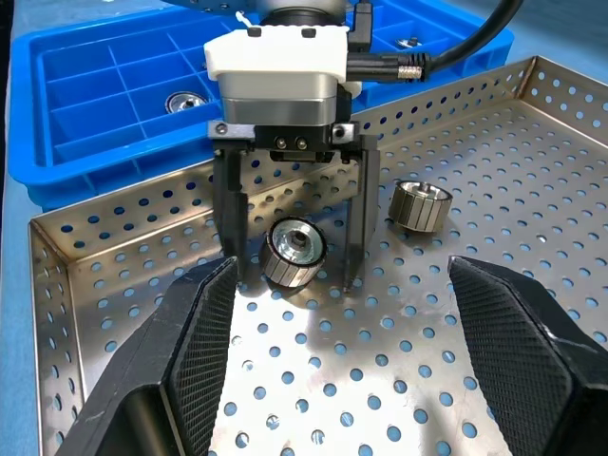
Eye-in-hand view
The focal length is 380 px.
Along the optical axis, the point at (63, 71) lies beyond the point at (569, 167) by 7 centimeters.
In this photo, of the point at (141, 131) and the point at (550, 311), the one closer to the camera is the point at (550, 311).
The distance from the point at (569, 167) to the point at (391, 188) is 14 centimeters.
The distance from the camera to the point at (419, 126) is 30 centimeters.
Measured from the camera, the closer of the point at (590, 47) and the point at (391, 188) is the point at (391, 188).
